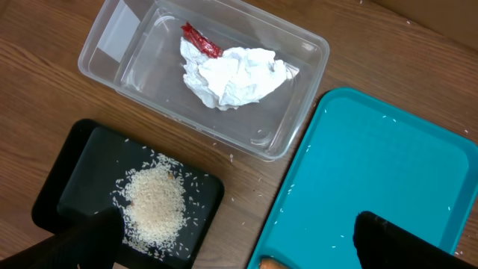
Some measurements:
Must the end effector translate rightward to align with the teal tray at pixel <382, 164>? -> yes
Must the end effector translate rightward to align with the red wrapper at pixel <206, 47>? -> no
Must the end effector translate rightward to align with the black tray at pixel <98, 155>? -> no
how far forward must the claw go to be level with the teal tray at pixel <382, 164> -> 28.7cm more.
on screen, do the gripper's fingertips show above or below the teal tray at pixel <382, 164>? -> In the picture, the gripper's fingertips are below the teal tray at pixel <382, 164>.
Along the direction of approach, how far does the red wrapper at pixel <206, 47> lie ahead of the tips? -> Around 34.3cm forward.
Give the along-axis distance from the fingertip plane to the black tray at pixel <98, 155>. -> I'd say 29.2cm.
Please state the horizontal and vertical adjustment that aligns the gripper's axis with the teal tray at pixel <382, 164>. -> Move the gripper 25.0cm right and 15.9cm down.
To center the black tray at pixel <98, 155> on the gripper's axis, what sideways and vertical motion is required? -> It's 24.7cm left and 14.6cm down.
